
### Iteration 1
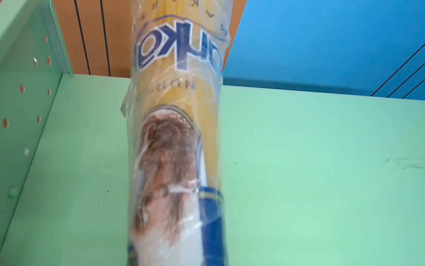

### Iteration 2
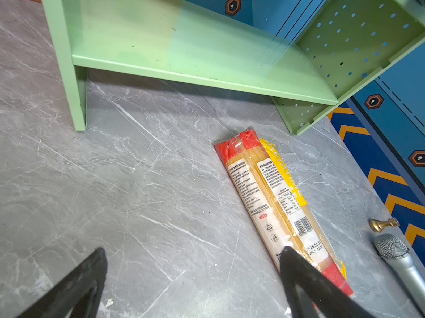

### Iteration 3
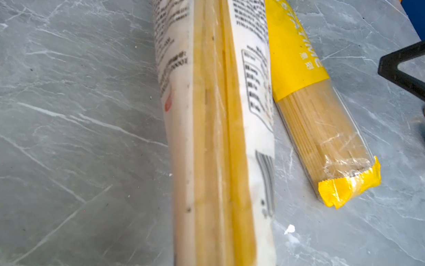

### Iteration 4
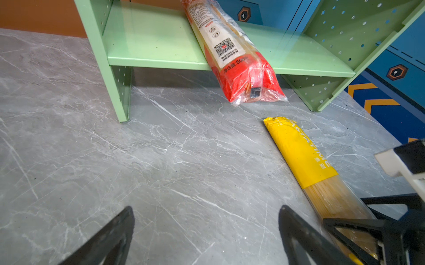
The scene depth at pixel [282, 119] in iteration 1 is 0.251 m.
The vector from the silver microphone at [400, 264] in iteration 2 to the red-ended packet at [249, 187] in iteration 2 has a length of 0.361 m.
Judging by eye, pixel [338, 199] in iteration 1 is 0.206 m from the camera.
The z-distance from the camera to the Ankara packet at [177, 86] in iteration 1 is 0.079 m.
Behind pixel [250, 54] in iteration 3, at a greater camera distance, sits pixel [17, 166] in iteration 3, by 0.083 m.
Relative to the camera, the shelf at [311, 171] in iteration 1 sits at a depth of 0.217 m.
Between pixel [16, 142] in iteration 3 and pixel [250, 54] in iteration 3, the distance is 0.183 m.
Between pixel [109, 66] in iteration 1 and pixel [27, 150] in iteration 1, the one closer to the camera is pixel [27, 150] in iteration 1.
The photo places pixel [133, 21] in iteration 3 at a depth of 0.240 m.
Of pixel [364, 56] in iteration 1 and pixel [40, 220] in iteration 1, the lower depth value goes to pixel [40, 220] in iteration 1.
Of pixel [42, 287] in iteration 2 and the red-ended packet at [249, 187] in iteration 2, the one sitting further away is the red-ended packet at [249, 187] in iteration 2.
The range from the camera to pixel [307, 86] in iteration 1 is 0.467 m.
